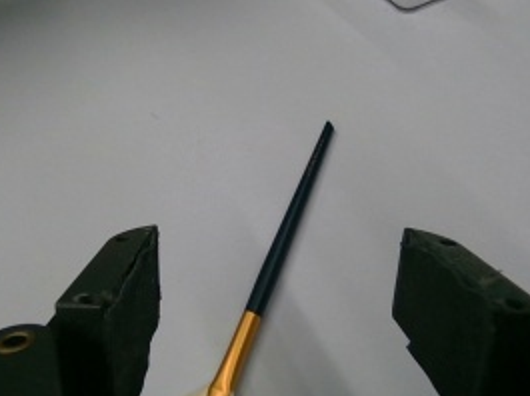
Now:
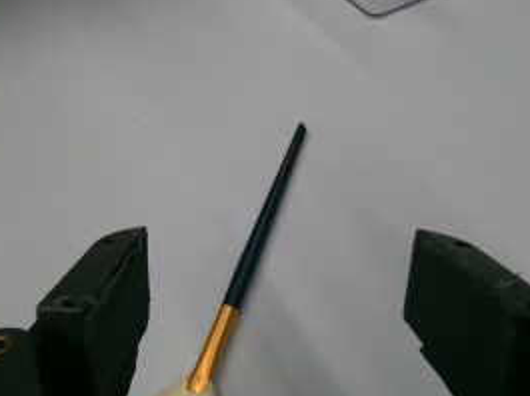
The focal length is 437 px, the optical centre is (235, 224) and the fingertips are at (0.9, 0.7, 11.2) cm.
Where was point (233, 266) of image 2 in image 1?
[256, 271]
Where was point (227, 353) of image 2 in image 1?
[248, 362]
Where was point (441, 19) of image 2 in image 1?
[476, 12]
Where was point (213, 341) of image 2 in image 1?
[234, 349]
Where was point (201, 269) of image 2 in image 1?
[222, 272]
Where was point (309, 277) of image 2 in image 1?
[335, 283]
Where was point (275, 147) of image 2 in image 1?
[301, 146]
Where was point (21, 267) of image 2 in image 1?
[39, 263]
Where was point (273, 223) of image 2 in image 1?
[298, 225]
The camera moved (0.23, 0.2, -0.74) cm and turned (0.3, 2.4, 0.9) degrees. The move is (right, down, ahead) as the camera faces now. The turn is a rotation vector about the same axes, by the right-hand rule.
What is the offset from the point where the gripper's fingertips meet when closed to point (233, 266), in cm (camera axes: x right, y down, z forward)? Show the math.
In image 1: (256, 271)
Lens distortion: small
Corrected for the turn = (256, 271) rotated by (-0.3, -2.4, -0.9) degrees = (238, 273)
Parallax in y = 273 - 266 = 7 px, too small to triangulate
Depth ≈ 19.4 cm
Right of the camera = (x - centre x) · depth / focal length = (233 - 235) · 19.4 / 437 = -0.1 cm
Down from the camera = (y - centre y) · depth / focal length = (266 - 224) · 19.4 / 437 = 1.9 cm
Offset = (right, down, depth) - fingertips = (-0.1, 1.9, 19.4) - (0.9, 0.7, 11.2) = (-1.0, 1.2, 8.2) cm
Would the fingertips close on that exact spot? no
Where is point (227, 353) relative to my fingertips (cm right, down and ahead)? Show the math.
In image 1: (248, 362)
Lens distortion: small, but the shift is too small to rely on once the turn is undone
Depth ≈ 17.4 cm
Right of the camera = (x - centre x) · depth / focal length = (227 - 235) · 17.4 / 437 = -0.3 cm
Down from the camera = (y - centre y) · depth / focal length = (353 - 224) · 17.4 / 437 = 5.1 cm
Offset = (right, down, depth) - fingertips = (-0.3, 5.1, 17.4) - (0.9, 0.7, 11.2) = (-1.2, 4.4, 6.2) cm
Would the fingertips close on that exact spot? no
